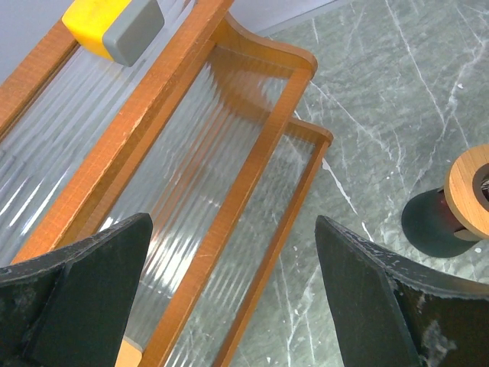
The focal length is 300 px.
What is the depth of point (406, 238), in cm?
40.7
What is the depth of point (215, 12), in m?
0.190
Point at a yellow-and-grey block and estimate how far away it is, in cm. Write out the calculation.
Location: (116, 30)
Endpoints: (71, 32), (157, 32)
Size in pixels = 157 − 71 = 86 px
True size ≈ 5.2 cm
Depth = focal length × true size / size in pixels = 300 × 5.2 / 86 = 18.1 cm
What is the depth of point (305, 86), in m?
0.329
